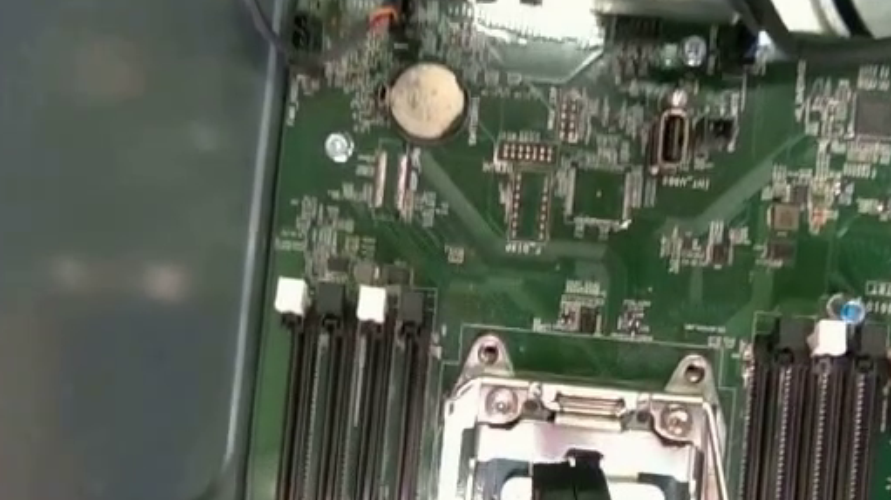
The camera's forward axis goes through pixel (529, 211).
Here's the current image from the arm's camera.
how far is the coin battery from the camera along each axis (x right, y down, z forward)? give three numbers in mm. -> (-27, -29, 185)
